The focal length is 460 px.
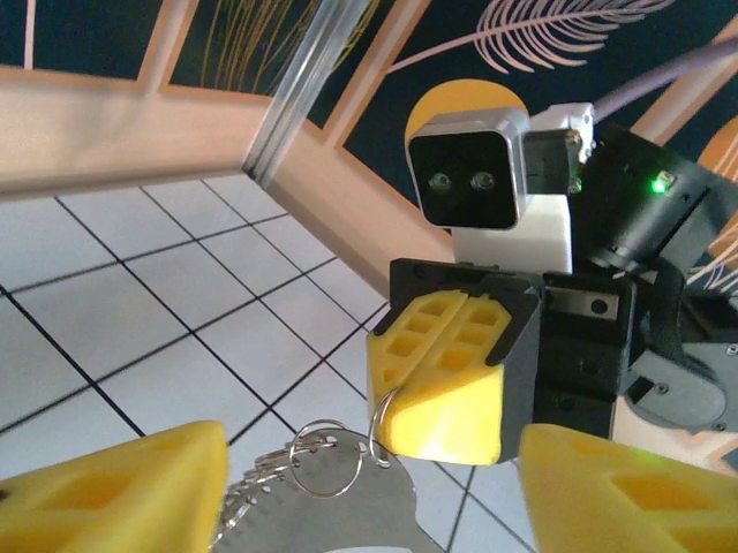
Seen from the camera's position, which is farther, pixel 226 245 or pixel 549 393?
pixel 226 245

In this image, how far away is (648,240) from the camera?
0.224 metres

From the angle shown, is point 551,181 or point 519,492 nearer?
point 551,181

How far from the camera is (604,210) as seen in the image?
0.746 ft

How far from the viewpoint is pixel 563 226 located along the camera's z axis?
183mm

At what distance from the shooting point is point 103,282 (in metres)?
0.404

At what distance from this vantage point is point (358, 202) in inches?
28.81

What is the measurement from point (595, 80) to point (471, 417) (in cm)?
57.1

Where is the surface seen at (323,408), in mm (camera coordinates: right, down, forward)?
(-42, 125, 442)

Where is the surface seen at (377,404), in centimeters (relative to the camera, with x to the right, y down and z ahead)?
(0.3, 3.7, 13.5)

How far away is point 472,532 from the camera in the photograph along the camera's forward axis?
16.91 inches

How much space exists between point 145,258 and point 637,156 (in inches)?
16.77

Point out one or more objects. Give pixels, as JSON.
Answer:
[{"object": "keyring", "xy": [330, 462]}]

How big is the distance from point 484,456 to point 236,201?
562 mm

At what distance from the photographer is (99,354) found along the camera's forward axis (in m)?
0.352

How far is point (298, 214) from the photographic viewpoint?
2.480 ft

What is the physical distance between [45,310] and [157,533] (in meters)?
0.366

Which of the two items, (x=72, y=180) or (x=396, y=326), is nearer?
(x=396, y=326)
